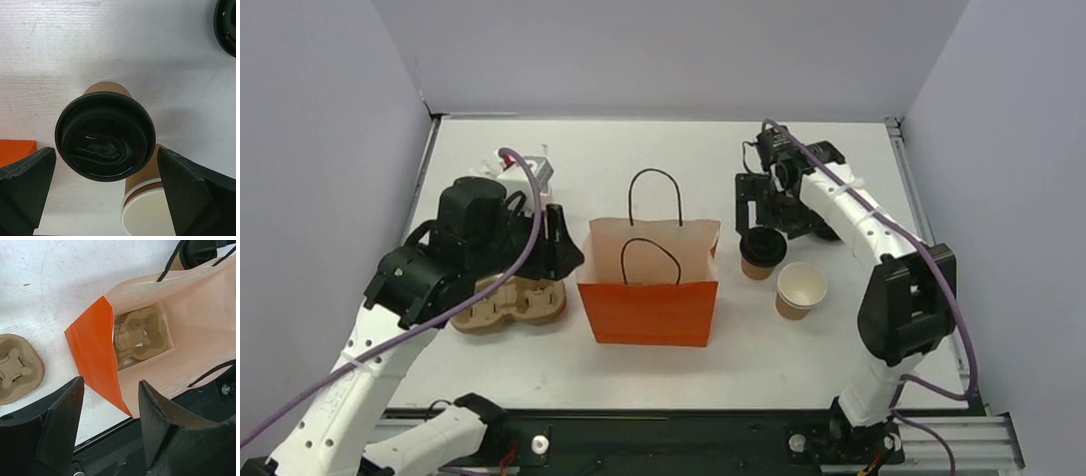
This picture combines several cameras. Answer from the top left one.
(1) How far off is the black lid near (105, 136) from the hand's fingertips? (in mm) Digits only.
Solution: 8
(2) How far off is the unlidded cup near (147, 213) from the hand's fingertips? (in mm) Digits only.
Solution: 102
